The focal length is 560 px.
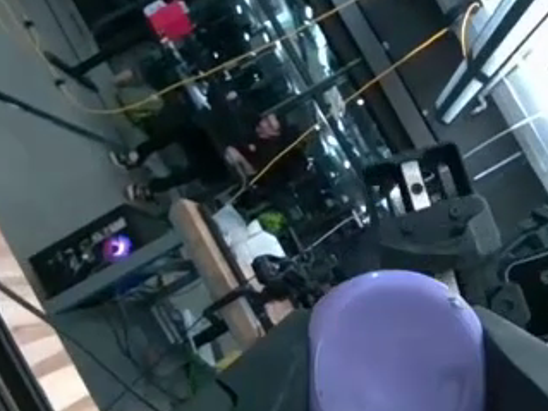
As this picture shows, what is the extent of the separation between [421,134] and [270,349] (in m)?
4.601

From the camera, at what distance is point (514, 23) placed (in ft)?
8.326

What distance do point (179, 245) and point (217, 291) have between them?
22.3 centimetres

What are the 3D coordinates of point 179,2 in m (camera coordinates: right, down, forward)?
(-0.718, -1.580, 4.565)

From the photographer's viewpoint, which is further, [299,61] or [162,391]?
[299,61]

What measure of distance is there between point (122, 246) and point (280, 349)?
2.490 m

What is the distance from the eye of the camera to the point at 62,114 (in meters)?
4.004

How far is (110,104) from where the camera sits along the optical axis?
514.9 cm

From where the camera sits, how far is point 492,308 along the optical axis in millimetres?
277

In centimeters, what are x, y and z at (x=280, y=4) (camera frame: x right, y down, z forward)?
(7.6, -169.7, 484.1)

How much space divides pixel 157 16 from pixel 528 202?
3.311 meters

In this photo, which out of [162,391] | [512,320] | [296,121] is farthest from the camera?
[296,121]

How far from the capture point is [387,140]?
4.503 m

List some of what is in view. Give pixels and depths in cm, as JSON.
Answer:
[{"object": "purple paint bottle", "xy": [394, 374], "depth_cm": 8.5}]

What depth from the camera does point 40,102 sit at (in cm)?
375.3

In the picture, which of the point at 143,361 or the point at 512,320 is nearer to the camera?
the point at 512,320

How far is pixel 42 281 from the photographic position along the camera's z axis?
2.424 m

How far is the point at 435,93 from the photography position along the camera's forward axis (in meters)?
4.534
